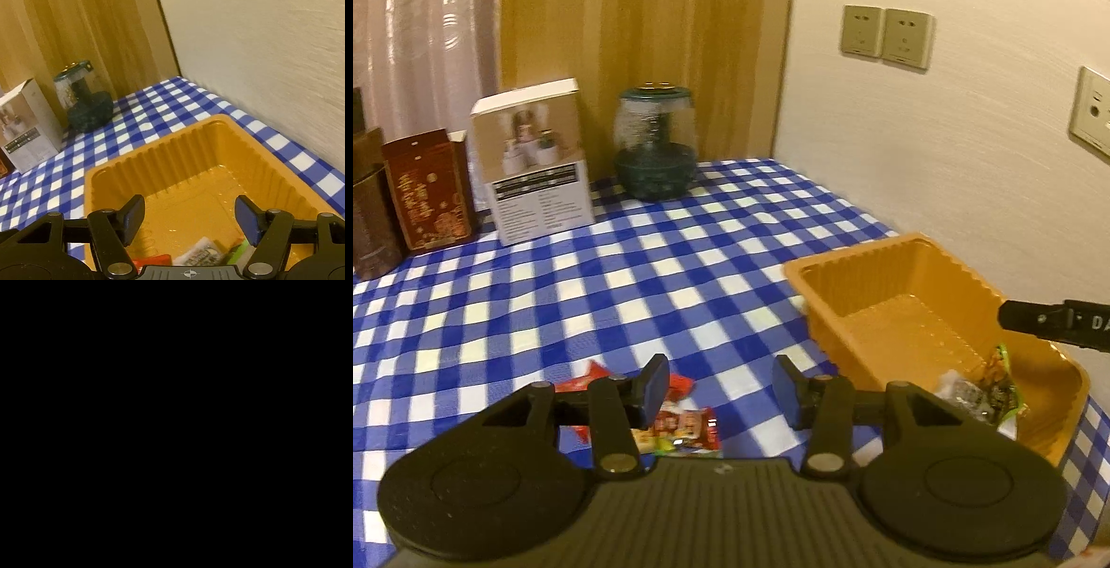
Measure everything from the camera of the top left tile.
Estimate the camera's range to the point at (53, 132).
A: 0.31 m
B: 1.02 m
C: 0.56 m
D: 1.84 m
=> C
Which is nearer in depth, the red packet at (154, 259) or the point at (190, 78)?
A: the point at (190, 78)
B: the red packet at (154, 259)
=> B
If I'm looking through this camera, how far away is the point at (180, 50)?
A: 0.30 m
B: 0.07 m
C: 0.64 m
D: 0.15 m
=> C
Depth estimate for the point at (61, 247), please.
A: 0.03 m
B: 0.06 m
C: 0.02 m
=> B
